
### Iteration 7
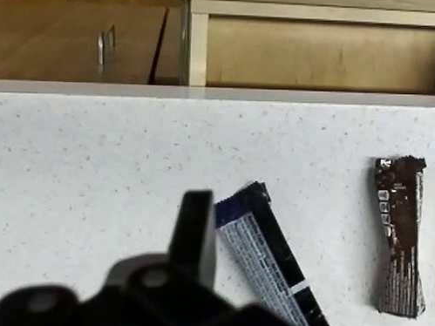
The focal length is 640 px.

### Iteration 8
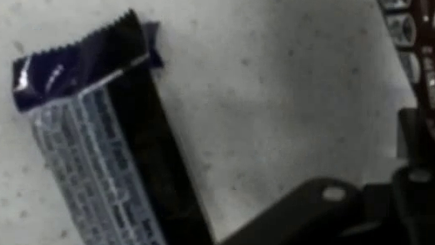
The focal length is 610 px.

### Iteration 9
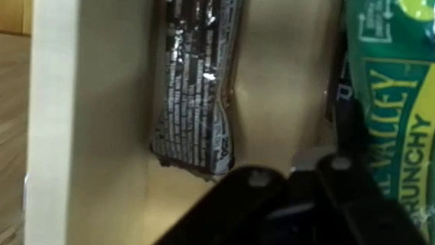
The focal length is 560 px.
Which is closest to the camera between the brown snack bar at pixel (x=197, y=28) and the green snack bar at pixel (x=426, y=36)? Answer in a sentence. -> The green snack bar is the nearer one.
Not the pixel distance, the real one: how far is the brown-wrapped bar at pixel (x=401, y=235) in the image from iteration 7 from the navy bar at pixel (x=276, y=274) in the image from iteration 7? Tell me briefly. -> Roughly 9.4 cm.
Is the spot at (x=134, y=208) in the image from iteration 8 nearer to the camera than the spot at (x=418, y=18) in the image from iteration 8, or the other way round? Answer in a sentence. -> The spot at (x=418, y=18) in the image from iteration 8 is the nearer one.
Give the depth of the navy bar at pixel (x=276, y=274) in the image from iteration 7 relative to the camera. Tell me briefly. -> About 45.7 cm.
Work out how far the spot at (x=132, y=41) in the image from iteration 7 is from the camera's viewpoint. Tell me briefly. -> 81.4 cm.
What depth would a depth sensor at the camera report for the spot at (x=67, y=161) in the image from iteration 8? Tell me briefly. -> Approximately 18.6 cm.
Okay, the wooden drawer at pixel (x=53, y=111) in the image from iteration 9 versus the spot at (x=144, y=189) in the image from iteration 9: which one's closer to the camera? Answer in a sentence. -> The wooden drawer at pixel (x=53, y=111) in the image from iteration 9 is the nearer one.
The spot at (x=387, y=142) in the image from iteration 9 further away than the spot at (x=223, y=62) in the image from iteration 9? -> Nope.
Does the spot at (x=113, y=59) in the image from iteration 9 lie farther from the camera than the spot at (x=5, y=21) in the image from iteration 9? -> Nope.
